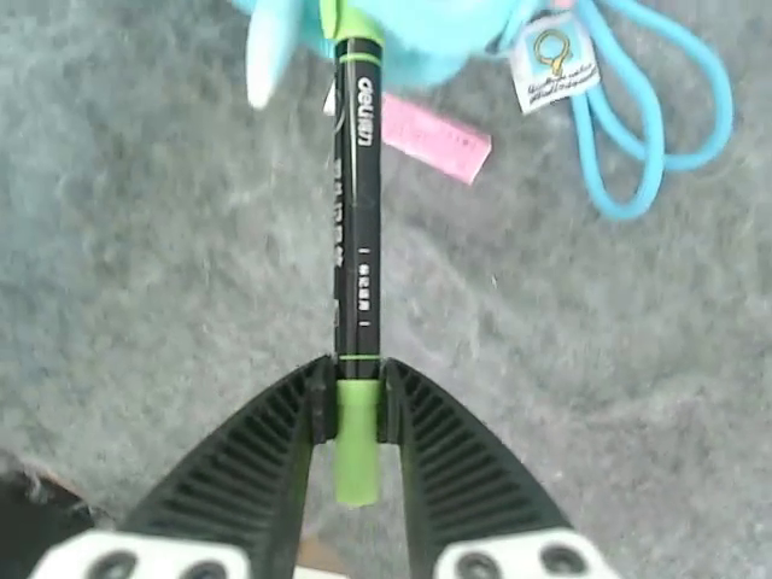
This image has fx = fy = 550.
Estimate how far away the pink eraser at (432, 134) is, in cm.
19.5
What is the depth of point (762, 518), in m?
0.265
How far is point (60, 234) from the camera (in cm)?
21.7
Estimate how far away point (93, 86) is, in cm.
20.0
